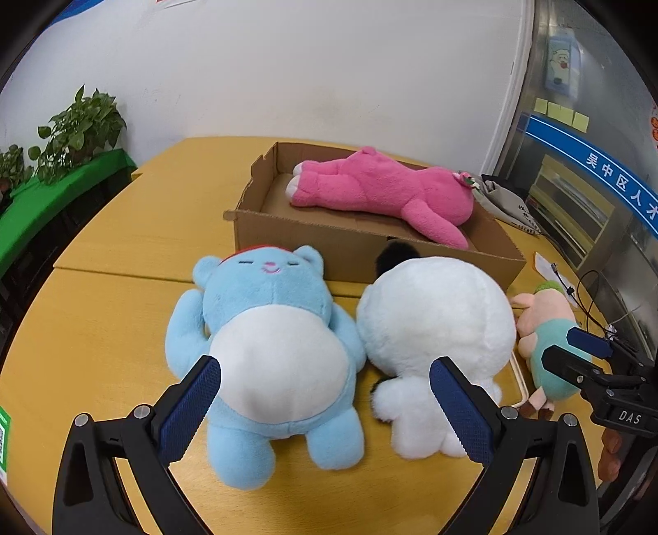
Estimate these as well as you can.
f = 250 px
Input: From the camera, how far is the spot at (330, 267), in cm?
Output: The spot at (330, 267) sits about 30.4 cm away.
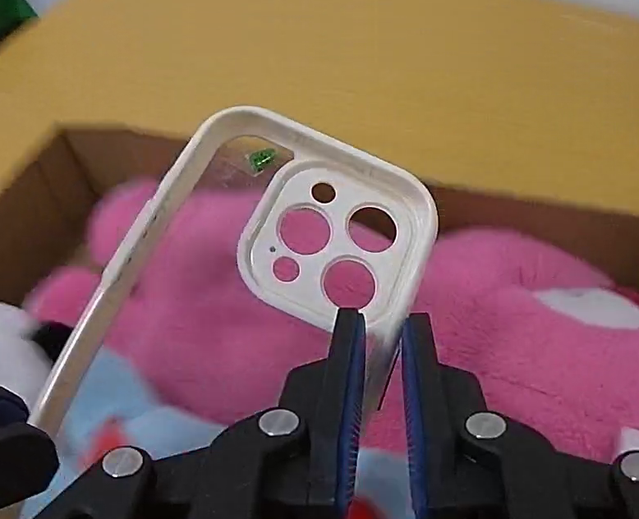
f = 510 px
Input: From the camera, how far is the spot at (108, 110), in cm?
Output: The spot at (108, 110) sits about 46.9 cm away.
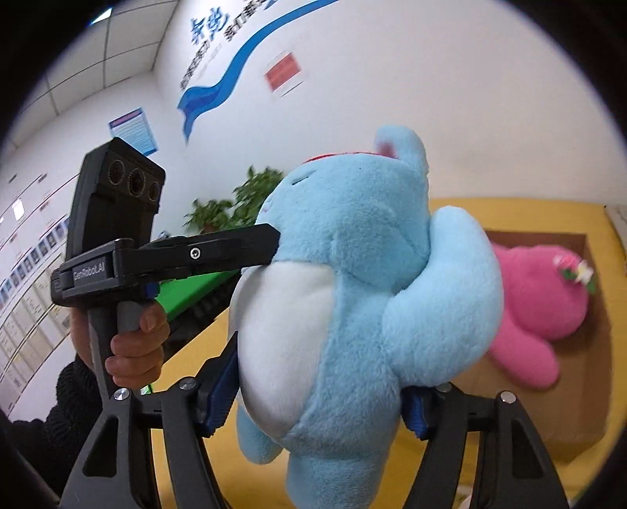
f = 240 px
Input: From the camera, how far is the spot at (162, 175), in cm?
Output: The spot at (162, 175) sits about 16.1 cm away.
